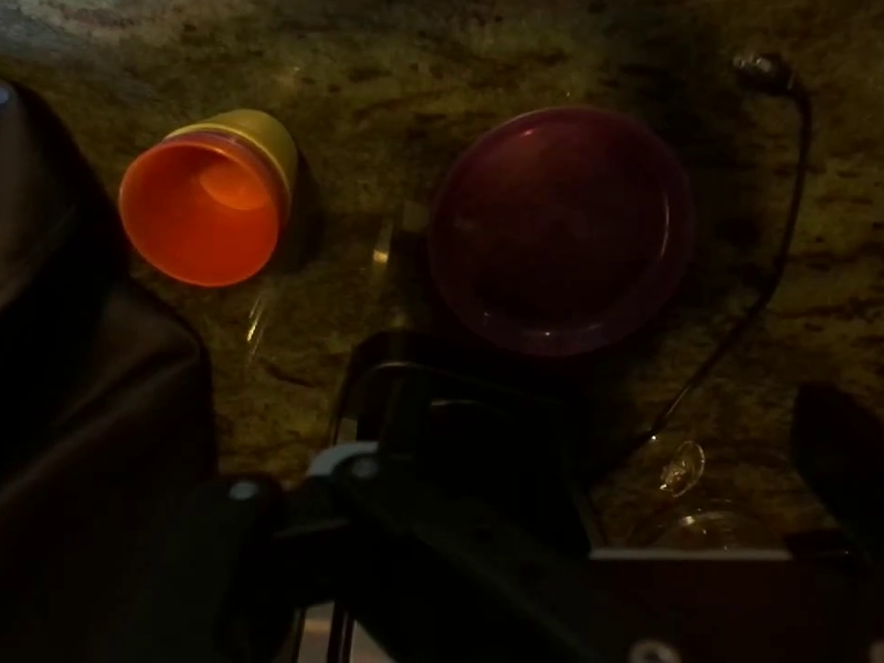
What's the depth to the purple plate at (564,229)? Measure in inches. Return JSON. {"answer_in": 19.3}
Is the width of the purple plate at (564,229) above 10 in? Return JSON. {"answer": false}
